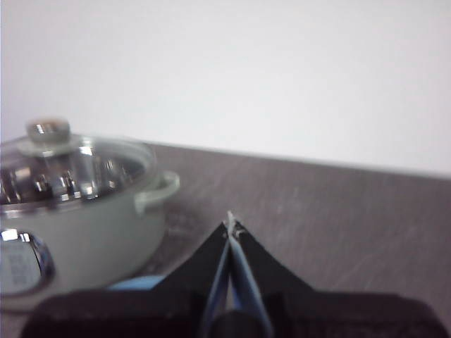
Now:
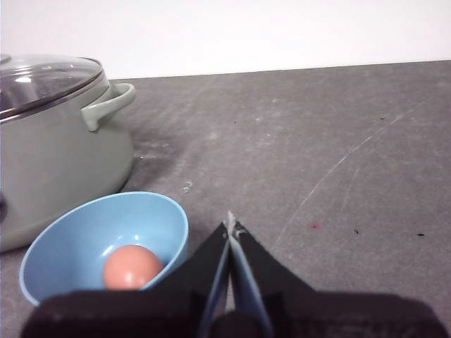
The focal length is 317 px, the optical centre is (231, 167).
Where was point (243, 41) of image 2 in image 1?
[273, 129]
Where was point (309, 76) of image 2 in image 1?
[330, 169]
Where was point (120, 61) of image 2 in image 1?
[161, 129]
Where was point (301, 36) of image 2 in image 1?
[327, 133]
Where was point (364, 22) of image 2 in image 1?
[386, 130]
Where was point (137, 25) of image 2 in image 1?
[182, 102]
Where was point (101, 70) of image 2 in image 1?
[154, 160]
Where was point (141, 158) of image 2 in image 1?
[169, 231]
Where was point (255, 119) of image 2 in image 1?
[277, 207]
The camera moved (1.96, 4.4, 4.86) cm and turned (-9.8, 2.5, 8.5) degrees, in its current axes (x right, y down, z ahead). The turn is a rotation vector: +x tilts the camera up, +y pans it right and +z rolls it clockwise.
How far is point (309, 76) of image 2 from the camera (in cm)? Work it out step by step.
In image 1: (330, 169)
Lens distortion: small
With the camera's turn undone = (330, 169) rotated by (9.8, -2.5, -8.5) degrees = (312, 101)
Disparity in y = 101 - 76 = 25 px
Pixels from centre = 101 - 167 = -66 px
Depth = (focal length * move down - pixels from centre * move ahead) / disparity = (317 * 4.4 - (-66) * 4.86) / 25 = (1394.8 - (-320.76)) / 25 = 1715.56 / 25 = 68.6 cm
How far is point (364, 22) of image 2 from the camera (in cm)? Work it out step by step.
In image 1: (386, 130)
Lens distortion: small
With the camera's turn undone = (386, 130) rotated by (9.8, -2.5, -8.5) degrees = (364, 52)
Disparity in y = 52 - 22 = 30 px
Pixels from centre = 52 - 167 = -115 px
Depth = (focal length * move down - pixels from centre * move ahead) / disparity = (317 * 4.4 - (-115) * 4.86) / 30 = (1394.8 - (-558.9)) / 30 = 1953.7 / 30 = 65.1 cm
